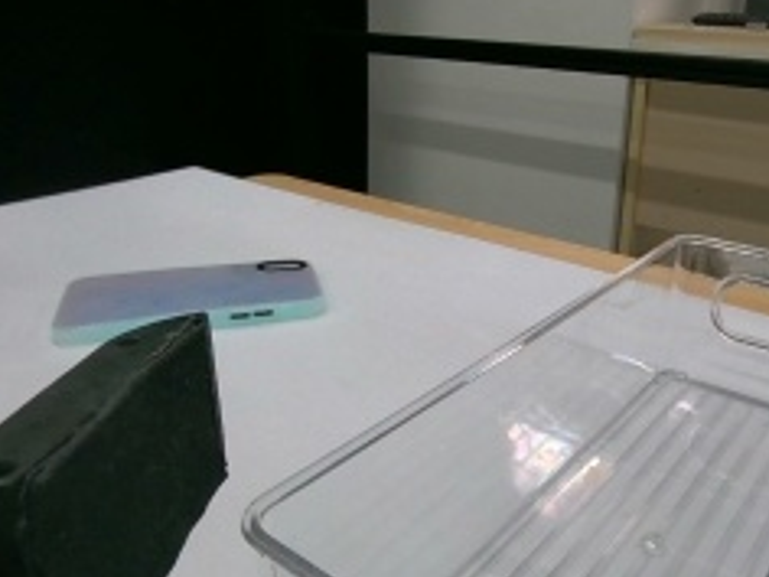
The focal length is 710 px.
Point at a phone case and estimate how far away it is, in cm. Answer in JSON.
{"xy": [255, 291], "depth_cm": 41.9}
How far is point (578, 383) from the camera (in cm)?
27.4
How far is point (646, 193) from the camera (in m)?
1.56
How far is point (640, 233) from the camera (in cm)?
162.0
